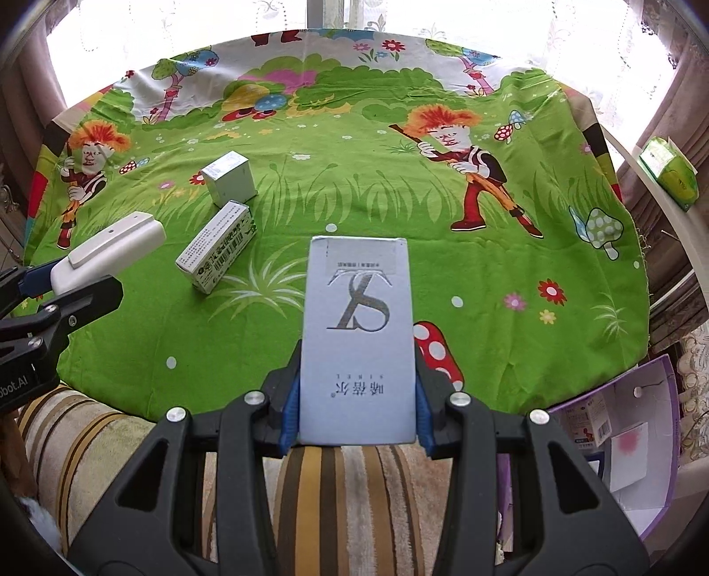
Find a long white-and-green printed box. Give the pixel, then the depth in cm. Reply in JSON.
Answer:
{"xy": [217, 248], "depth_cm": 18.8}

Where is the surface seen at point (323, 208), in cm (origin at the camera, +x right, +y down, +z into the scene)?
(-3.4, -6.4, 25.1)

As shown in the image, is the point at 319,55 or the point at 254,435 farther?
the point at 319,55

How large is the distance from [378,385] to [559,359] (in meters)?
0.182

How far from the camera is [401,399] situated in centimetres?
8.7

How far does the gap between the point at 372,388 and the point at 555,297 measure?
0.214 metres

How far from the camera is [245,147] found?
0.318 meters

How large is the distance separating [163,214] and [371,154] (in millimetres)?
256

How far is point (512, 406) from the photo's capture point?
6.14 inches

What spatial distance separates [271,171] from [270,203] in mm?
57

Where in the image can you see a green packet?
[671, 180]

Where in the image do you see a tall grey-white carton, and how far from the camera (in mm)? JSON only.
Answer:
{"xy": [359, 341], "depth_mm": 95}

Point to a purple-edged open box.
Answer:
[629, 443]

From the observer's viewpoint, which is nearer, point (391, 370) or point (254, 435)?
point (254, 435)

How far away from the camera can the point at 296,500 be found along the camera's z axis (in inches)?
3.65

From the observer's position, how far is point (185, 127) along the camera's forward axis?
1.155 feet

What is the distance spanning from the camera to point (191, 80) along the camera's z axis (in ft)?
1.158

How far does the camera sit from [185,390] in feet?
0.506

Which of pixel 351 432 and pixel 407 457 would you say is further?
pixel 407 457

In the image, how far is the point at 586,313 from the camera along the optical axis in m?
0.198

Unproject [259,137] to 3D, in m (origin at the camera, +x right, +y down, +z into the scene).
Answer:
(-0.141, -0.197, 0.335)

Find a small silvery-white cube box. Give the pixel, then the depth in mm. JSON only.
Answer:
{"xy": [229, 178], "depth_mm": 220}

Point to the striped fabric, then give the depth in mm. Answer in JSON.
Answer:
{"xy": [337, 496], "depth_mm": 97}
